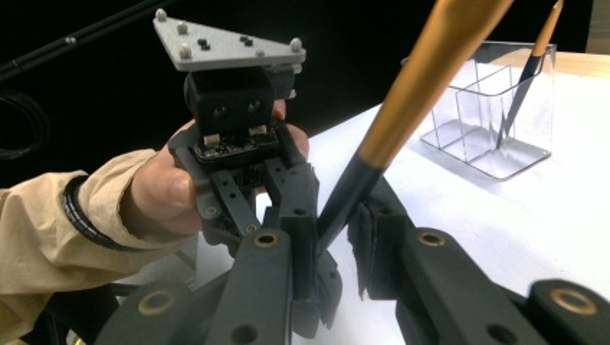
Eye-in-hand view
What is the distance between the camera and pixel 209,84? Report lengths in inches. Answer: Roughly 6.2 in from the viewpoint.
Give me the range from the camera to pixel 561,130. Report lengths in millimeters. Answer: 302 mm, roughly.
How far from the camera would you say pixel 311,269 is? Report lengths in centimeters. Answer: Estimated at 7.8 cm.
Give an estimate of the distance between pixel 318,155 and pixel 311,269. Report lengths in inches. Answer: Looks like 15.0 in.
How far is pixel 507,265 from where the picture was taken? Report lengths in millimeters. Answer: The depth is 216 mm.
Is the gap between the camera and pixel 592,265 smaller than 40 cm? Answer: yes
